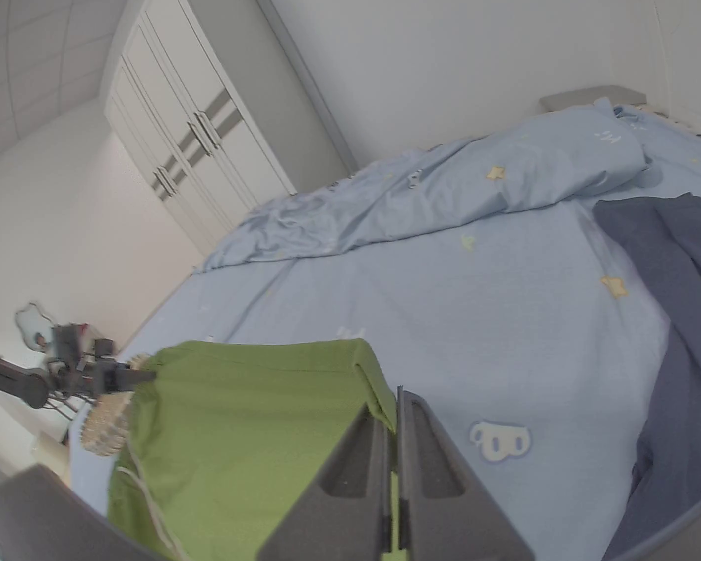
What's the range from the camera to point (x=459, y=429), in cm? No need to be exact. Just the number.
19
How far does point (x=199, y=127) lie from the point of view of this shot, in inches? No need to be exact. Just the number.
48
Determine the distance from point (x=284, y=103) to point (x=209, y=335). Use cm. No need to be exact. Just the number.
125
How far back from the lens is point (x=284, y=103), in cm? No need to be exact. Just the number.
121
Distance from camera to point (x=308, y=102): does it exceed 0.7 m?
Yes.
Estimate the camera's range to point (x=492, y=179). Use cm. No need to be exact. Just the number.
37
